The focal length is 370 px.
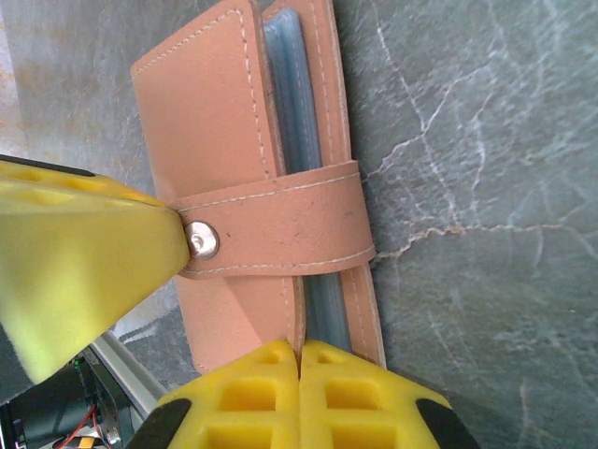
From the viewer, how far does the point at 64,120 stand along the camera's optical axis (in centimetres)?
30.9

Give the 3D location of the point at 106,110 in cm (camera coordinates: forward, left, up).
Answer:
(21.5, 11.6, 6.6)

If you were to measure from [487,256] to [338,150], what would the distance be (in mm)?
37

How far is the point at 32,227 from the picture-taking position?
2.58 inches

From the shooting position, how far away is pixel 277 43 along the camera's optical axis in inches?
3.20

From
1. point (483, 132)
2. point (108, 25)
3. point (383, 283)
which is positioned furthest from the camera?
point (108, 25)

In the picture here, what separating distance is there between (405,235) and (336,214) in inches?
0.66

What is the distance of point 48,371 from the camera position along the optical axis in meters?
0.070

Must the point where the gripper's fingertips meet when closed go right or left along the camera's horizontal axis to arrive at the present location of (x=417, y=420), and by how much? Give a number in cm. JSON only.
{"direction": "right", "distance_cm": 1.8}

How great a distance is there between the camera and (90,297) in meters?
0.073

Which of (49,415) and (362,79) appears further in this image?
(49,415)

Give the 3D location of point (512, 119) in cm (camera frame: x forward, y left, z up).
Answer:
(6.0, -3.5, 1.7)

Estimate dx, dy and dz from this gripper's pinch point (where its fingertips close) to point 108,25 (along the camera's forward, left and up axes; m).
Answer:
(0.098, 0.103, 0.139)

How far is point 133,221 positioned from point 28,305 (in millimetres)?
24

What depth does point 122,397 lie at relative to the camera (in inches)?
12.14

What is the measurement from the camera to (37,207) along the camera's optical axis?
6.9 centimetres

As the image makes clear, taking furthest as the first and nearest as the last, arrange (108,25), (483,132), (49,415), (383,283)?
(49,415) > (108,25) > (383,283) > (483,132)

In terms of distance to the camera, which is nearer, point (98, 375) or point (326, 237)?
point (326, 237)

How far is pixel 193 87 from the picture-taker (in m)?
0.089

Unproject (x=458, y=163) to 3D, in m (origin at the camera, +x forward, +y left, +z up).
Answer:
(0.068, -0.029, 0.011)

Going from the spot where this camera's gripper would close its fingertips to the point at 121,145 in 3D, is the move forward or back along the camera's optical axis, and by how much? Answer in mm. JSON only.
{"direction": "forward", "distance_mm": 112}

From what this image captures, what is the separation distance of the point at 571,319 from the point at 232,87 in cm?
7.7

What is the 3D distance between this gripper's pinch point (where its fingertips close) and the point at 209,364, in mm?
44

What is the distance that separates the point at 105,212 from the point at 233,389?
4.4 centimetres

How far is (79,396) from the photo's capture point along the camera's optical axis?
0.342 metres

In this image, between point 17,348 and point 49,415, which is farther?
point 49,415
